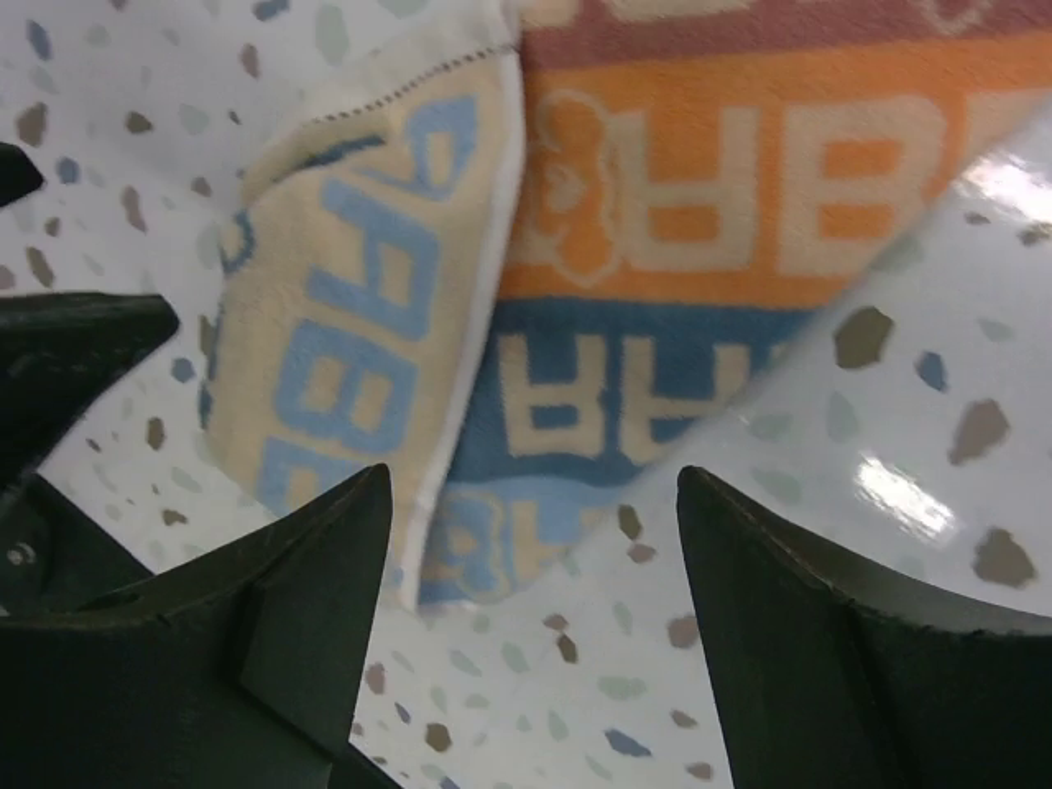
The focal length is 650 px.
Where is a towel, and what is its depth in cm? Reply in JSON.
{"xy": [367, 242], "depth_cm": 18.0}
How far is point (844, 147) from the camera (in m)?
0.151
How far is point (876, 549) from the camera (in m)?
0.200
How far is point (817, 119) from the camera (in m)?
0.150
